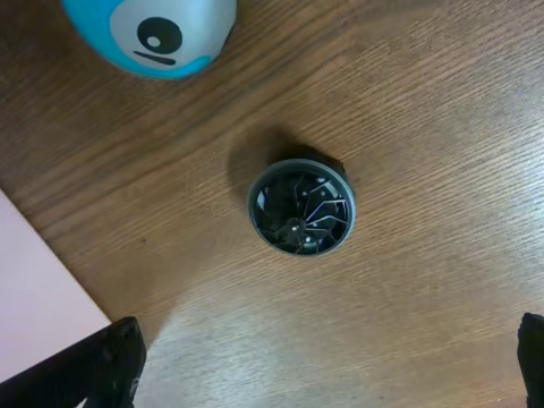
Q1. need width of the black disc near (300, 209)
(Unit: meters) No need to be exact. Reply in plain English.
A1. 0.05 m or so.

